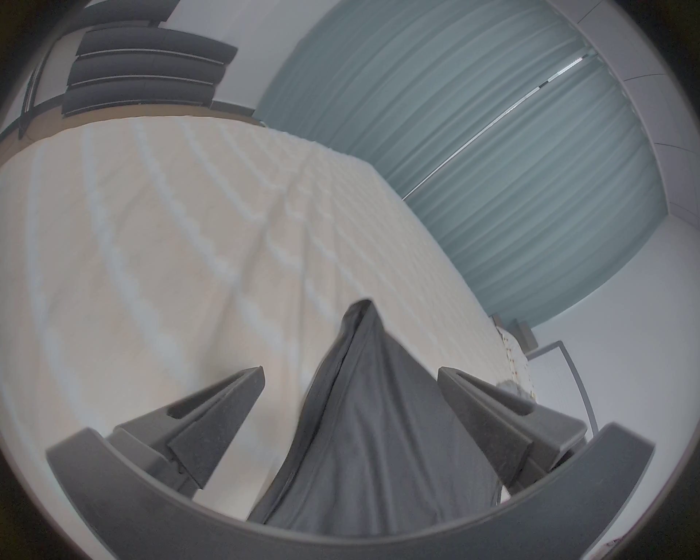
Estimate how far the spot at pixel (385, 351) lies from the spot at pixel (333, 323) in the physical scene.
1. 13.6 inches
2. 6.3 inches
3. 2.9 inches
3
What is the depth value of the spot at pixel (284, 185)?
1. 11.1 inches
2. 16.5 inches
1
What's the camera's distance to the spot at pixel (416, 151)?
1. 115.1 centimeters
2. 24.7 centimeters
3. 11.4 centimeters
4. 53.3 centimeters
1
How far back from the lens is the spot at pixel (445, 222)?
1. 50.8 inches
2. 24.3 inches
1
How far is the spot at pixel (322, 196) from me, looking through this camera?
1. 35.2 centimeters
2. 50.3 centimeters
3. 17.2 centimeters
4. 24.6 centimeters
1
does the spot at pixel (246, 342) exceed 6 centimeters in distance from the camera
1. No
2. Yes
2
